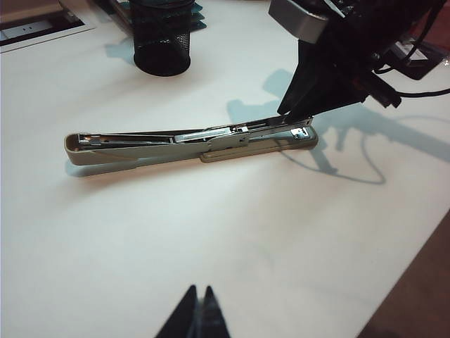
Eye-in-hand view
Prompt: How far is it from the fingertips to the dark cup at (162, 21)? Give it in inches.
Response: approximately 16.3in

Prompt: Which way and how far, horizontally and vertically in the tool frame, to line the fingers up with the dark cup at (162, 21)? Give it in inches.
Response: left 3.4in, then up 1.8in

